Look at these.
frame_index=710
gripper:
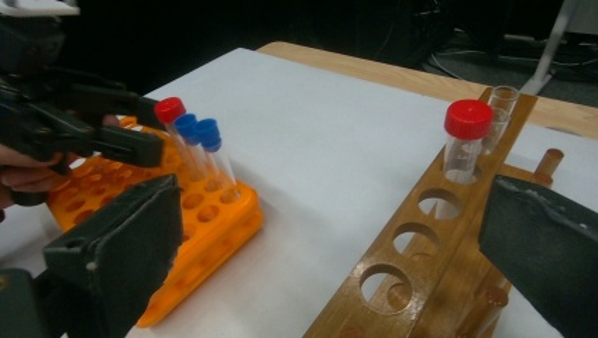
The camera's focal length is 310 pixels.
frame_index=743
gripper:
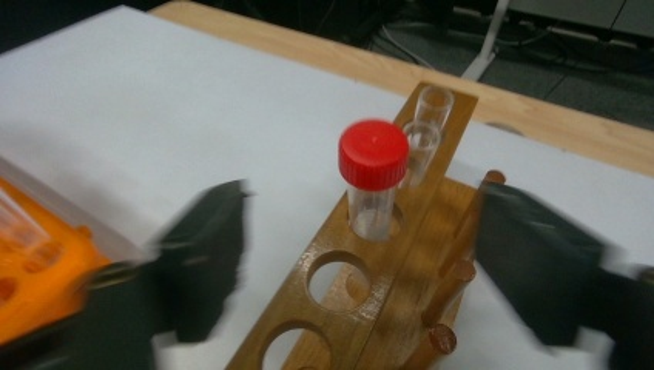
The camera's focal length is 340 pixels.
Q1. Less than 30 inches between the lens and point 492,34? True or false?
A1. False

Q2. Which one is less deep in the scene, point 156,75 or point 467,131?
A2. Point 467,131

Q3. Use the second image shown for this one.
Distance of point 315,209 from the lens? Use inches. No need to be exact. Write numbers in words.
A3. Ten inches

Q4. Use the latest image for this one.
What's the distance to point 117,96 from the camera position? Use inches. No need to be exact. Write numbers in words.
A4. Fourteen inches

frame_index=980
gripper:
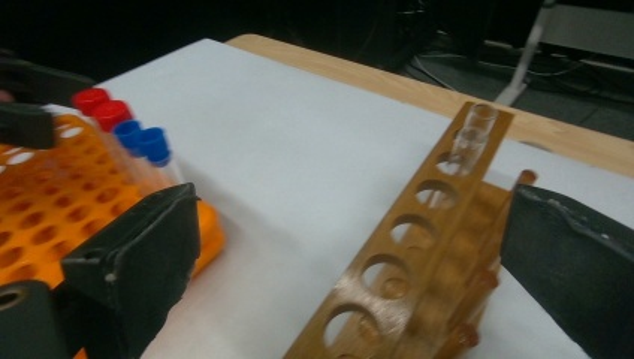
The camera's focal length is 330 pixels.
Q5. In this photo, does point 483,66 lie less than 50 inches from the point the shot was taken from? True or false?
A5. False

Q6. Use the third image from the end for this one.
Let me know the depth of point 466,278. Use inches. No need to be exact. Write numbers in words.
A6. Eight inches

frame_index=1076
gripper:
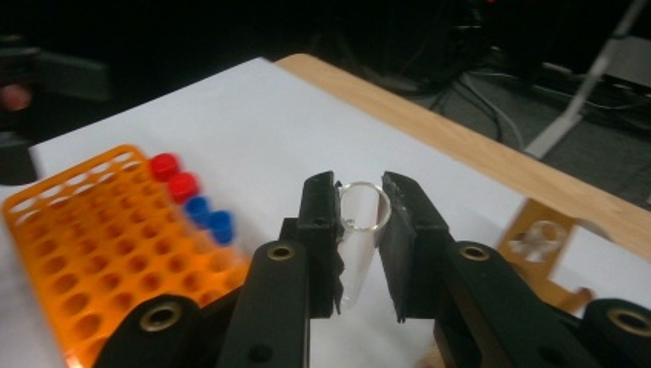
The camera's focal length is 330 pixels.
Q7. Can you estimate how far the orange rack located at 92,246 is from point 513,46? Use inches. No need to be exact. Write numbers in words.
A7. Seventy-six inches

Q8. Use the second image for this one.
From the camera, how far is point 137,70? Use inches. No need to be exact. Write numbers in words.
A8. Fifteen inches

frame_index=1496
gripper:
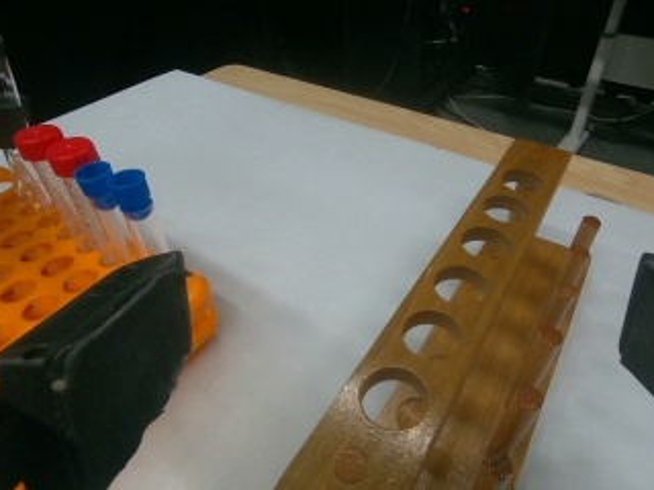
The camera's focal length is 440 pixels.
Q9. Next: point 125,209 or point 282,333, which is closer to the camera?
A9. Point 125,209

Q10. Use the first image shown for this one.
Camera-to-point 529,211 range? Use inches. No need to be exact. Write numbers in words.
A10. Three inches

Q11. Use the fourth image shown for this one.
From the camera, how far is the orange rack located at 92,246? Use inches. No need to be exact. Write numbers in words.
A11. Eleven inches

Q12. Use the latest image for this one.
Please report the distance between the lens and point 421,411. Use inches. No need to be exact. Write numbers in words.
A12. Eight inches

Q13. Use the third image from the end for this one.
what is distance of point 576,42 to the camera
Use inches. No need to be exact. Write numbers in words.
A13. Fifty-one inches

